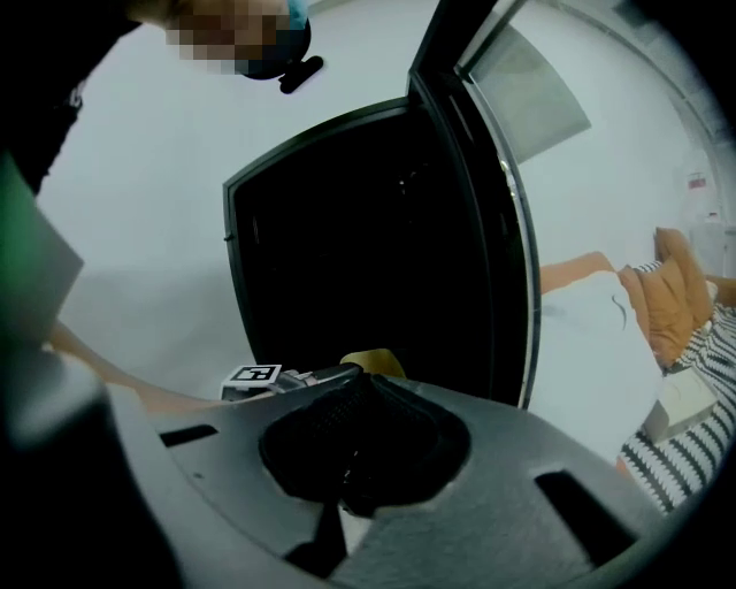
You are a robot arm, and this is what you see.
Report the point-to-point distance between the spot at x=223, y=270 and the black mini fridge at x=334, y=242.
About 47.1 cm
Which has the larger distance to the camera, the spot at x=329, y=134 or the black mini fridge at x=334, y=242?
The black mini fridge at x=334, y=242
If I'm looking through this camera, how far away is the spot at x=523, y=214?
About 10.3 cm
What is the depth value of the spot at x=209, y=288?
About 45.5 cm
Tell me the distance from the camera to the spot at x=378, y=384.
About 9.2 cm
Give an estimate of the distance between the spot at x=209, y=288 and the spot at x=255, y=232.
About 37.6 cm
